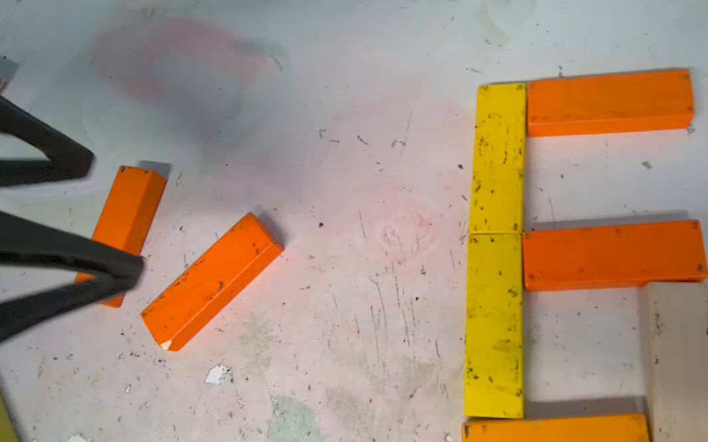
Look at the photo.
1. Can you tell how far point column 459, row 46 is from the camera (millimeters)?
309 mm
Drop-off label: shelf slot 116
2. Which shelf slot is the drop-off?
The drop-off is shelf slot 116.
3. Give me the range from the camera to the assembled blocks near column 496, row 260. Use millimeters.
234 mm
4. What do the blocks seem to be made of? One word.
Wood
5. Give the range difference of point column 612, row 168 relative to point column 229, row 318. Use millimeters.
-55 mm
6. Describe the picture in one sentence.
Orange, yellow and pale blocks lie on a scuffed, whitish surface, some arranged in a shape at the right and two loose ones near dark gripper fingers at the left.
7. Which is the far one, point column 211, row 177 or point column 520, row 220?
point column 211, row 177
